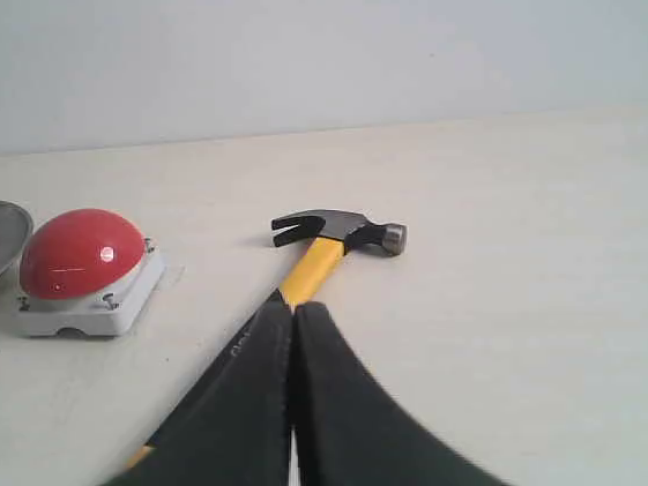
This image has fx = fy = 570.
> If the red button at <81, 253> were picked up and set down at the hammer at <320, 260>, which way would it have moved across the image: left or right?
Right.
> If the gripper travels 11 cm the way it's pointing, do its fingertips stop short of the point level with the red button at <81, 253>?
Yes.
